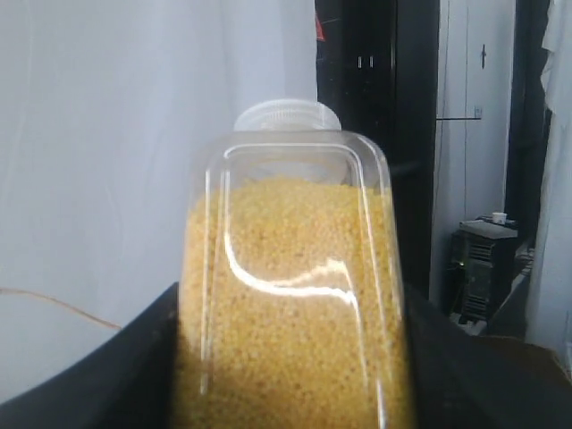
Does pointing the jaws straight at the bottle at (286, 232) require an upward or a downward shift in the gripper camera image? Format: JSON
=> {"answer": "up"}
